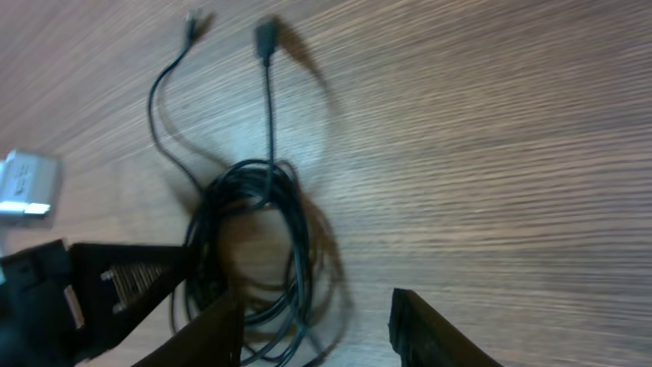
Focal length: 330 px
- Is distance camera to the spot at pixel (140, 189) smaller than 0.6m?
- yes
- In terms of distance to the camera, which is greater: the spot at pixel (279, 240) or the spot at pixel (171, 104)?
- The spot at pixel (171, 104), I'd say.
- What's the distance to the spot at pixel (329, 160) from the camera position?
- Approximately 0.207m.
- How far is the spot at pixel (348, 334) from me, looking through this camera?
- Around 0.206m.
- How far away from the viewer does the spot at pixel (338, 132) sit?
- Close to 0.203m.
